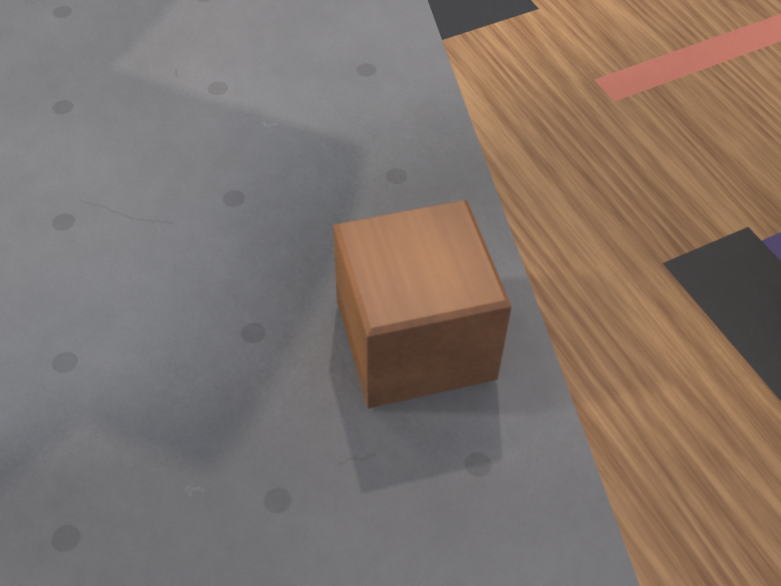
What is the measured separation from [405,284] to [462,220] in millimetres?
25

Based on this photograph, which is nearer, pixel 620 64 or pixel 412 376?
pixel 412 376

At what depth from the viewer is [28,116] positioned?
0.31m

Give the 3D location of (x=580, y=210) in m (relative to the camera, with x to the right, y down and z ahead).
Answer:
(0.057, -0.025, 0.294)

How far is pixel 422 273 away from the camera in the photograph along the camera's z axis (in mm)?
234

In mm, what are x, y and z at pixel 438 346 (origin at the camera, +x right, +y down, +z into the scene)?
(12, 13, 236)

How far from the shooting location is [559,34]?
34.3cm

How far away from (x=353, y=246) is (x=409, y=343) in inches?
1.10

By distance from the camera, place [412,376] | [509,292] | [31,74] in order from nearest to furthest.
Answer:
[412,376] → [509,292] → [31,74]

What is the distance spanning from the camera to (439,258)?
23.7cm

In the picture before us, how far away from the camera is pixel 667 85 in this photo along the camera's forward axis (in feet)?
1.08

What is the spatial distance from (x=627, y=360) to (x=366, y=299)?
78 mm

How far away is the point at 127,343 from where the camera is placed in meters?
0.26

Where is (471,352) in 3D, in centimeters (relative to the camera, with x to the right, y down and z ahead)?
(2.0, 1.4, 24.2)

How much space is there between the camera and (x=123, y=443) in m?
0.24

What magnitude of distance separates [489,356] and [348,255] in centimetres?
4.3

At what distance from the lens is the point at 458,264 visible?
23.6 cm

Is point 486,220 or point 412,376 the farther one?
point 486,220

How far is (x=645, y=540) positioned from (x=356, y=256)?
0.313 feet

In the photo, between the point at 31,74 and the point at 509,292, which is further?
the point at 31,74

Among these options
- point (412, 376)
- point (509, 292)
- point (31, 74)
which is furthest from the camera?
point (31, 74)

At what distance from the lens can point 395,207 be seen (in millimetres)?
293

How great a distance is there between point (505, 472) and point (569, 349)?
4.1 cm
